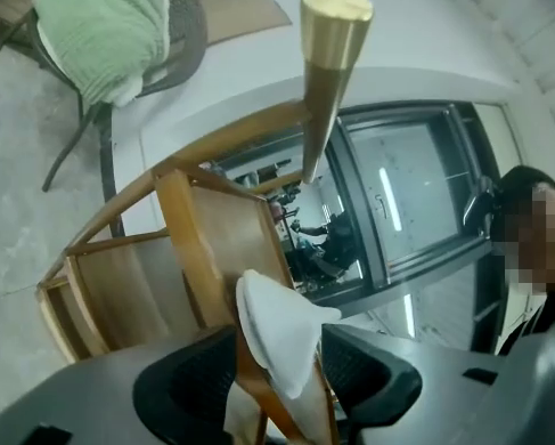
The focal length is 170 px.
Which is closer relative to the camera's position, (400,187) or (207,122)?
(207,122)

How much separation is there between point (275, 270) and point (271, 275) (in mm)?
36

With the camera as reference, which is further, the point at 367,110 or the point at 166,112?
the point at 367,110

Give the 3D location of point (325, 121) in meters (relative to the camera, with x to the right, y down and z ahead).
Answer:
(0.038, -0.082, 0.128)

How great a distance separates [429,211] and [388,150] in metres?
0.45

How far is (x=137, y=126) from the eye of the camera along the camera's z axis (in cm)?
56.5

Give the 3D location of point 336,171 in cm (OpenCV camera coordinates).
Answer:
(28.9, -25.4, 81.7)

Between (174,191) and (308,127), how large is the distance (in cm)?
12.0

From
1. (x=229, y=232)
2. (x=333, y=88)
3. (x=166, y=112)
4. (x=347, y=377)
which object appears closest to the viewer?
(x=347, y=377)

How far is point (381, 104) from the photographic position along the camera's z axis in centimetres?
70.2

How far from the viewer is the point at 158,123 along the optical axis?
1.823 ft

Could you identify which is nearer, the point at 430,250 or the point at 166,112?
the point at 166,112

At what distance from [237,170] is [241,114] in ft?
1.58

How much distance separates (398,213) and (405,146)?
17.05 inches

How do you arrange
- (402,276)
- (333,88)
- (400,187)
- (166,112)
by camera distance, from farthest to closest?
(400,187) → (402,276) → (166,112) → (333,88)

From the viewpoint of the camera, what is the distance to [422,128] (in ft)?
2.89

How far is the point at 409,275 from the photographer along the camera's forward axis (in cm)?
70.2

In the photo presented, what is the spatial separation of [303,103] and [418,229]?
111.3cm

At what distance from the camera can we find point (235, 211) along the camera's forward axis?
0.23 metres

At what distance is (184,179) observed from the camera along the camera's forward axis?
113 mm

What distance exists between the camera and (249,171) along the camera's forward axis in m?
1.14

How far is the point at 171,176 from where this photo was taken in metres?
0.11

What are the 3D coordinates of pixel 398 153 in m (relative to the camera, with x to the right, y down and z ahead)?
(0.720, -0.434, 0.892)
